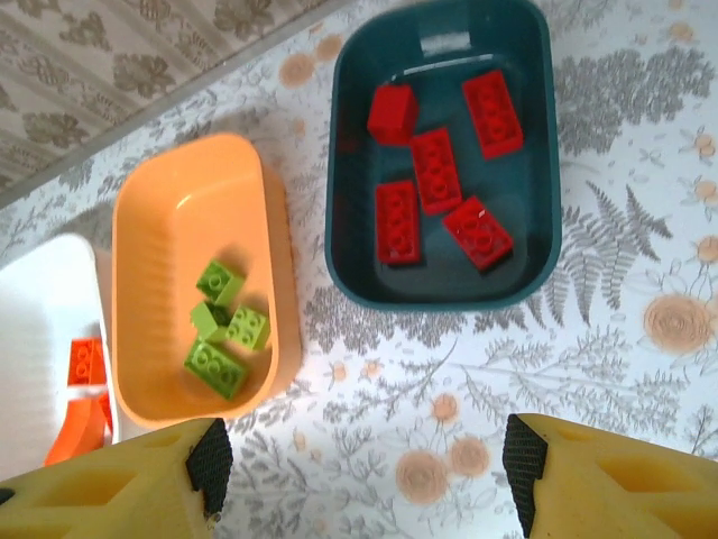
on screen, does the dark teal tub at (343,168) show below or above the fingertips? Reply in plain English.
In the image, the dark teal tub at (343,168) is above the fingertips.

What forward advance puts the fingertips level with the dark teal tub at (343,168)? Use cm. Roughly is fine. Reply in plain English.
The dark teal tub at (343,168) lies ahead of the gripper tips, along the gripper axis, by 29 centimeters.

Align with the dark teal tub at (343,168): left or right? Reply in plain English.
In this image, the dark teal tub at (343,168) sits on the gripper's left.

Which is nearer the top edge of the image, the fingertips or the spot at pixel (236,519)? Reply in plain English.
The fingertips are closer to the top edge than the spot at pixel (236,519).

